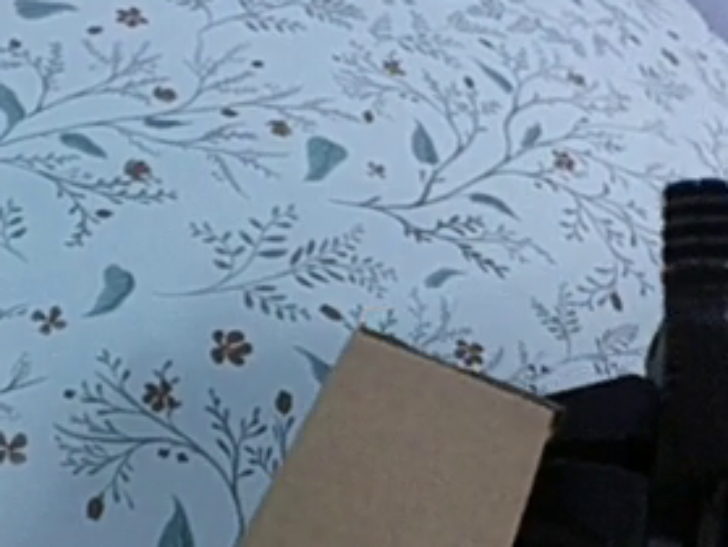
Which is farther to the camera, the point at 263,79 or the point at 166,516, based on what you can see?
the point at 263,79

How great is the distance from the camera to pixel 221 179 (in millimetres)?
385

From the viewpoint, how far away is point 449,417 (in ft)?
0.620

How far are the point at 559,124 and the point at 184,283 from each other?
26.6 centimetres

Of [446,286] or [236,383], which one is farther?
[446,286]

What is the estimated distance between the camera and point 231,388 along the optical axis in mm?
323

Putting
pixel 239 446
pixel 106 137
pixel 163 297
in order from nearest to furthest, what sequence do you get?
pixel 239 446 < pixel 163 297 < pixel 106 137

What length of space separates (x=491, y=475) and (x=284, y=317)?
181mm

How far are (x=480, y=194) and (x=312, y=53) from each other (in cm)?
11.6

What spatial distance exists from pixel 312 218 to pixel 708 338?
0.858 ft

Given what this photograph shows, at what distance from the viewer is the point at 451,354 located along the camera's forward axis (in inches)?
14.67

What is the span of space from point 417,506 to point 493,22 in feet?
1.450

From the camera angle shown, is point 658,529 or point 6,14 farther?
point 6,14

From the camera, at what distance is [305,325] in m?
0.352

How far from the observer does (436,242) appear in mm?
411

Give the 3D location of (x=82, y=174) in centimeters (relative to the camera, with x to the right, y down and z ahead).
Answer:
(-11.6, -4.3, 35.9)

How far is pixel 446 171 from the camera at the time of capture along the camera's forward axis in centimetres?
44.5

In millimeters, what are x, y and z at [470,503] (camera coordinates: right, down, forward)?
(22, 46, 176)

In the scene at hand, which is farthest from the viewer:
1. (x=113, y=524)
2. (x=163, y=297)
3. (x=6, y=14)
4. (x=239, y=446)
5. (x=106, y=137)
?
(x=6, y=14)

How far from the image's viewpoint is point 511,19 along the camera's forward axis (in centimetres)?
57.1

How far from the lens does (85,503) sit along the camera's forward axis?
0.899 feet

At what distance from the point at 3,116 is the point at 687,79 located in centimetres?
47.4

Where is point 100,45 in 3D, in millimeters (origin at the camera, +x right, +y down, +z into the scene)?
(-124, -113, 413)
